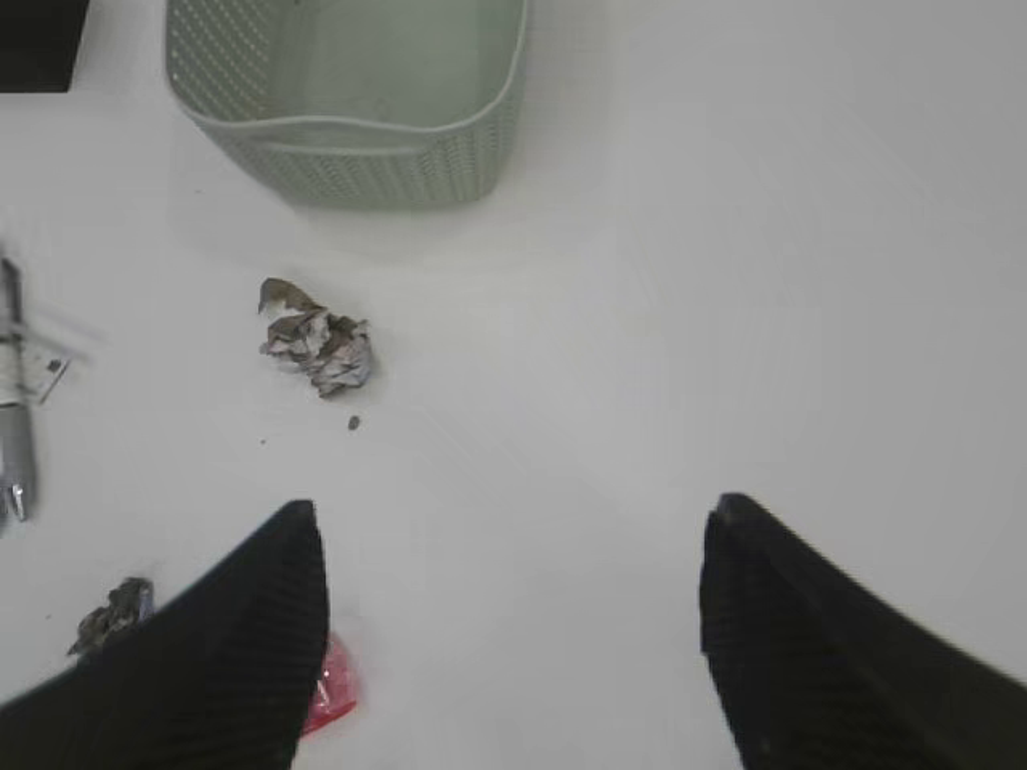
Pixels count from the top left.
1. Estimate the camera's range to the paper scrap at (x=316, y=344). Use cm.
Roughly 36.8 centimeters from the viewpoint.
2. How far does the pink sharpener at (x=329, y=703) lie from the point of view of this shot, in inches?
I'd estimate 12.6 inches.
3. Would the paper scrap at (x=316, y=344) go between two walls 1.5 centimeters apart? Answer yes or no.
No.
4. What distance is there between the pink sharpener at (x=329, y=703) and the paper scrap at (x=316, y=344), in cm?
Looks like 15.5 centimeters.
